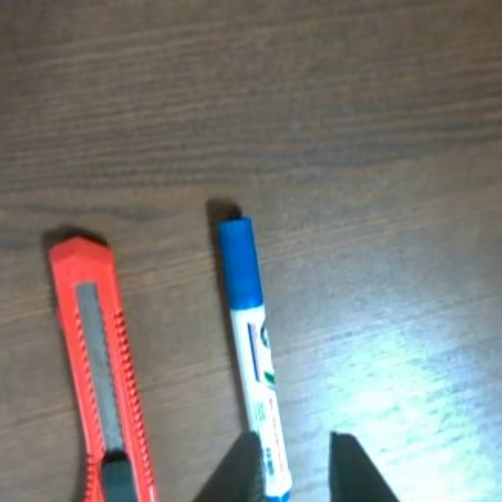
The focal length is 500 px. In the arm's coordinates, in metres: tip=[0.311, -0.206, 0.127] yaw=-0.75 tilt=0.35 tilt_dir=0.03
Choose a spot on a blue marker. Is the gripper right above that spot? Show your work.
Blue marker: at (239, 262)
Spot straight below the gripper: (226, 302)
Error right in the image ≈ 0.006 m
Error up in the image ≈ 0.017 m
Image right, in the arm's axes = (cos(yaw), sin(yaw)) = (cos(-0.75), sin(-0.75)) = (0.732, -0.682)
Image up, in the arm's axes = (-sin(yaw), cos(yaw)) = (0.682, 0.732)
Move = error right × image right + error up × image up = 0.006 × (0.732, -0.682) + 0.017 × (0.682, 0.732) = (0.016, 0.008) m
Target = tip + move = (0.311, -0.206) + (0.016, 0.008) = (0.327, -0.198) m
Distance to move = √(0.016² + 0.008²) = 0.018 m
Lined up (within 0.02 m)? 0.018 < 0.02, so yes
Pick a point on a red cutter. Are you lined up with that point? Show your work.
Red cutter: at (121, 487)
Spot straight below the gripper: (226, 302)
Error right in the image ≈ -0.049 m
Error up in the image ≈ -0.082 m
Image right, in the arm's axes = (cos(yaw), sin(yaw)) = (cos(-0.75), sin(-0.75)) = (0.732, -0.682)
Image up, in the arm's axes = (-sin(yaw), cos(yaw)) = (0.682, 0.732)
Move = error right × image right + error up × image up = -0.049 × (0.732, -0.682) + (-0.082) × (0.682, 0.732) = (-0.092, -0.027) m
Target = tip + move = (0.311, -0.206) + (-0.092, -0.027) = (0.219, -0.233) m
Distance to move = √((-0.092)² + (-0.027)²) = 0.096 m
Lined up (within 0.02 m)? 0.096 ≥ 0.02, so no
